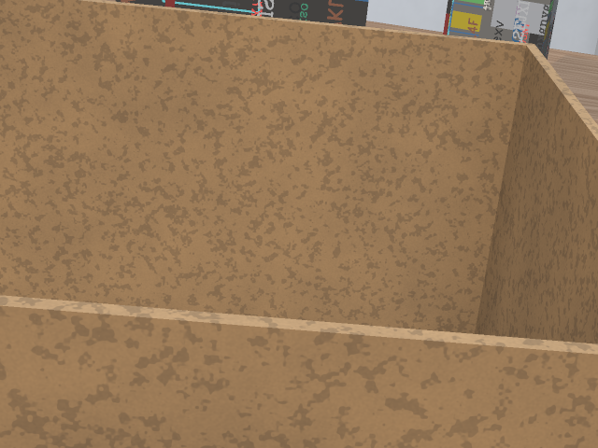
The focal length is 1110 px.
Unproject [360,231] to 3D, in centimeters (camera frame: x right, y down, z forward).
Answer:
(2.7, 0.3, 48.5)

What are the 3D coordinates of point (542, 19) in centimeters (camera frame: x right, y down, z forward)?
(16.8, -14.2, 76.5)

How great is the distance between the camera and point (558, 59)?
115.4 centimetres

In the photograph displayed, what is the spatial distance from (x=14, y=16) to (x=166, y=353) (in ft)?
0.888

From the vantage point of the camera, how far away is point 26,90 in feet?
1.509

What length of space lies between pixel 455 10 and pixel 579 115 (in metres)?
0.431

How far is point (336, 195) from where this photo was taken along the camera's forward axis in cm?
47.8

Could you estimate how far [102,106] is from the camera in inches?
18.21

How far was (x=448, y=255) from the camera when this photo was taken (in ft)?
1.606

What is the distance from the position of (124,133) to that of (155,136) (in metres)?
0.013

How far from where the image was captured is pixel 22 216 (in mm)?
482

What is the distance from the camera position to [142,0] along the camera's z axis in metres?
0.740

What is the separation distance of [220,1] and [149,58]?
292 mm

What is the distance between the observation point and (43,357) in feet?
0.708

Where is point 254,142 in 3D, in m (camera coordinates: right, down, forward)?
(-0.019, -0.034, 0.469)

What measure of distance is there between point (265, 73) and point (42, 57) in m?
0.090

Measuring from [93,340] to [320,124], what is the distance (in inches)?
10.37

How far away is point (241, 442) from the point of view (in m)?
0.224
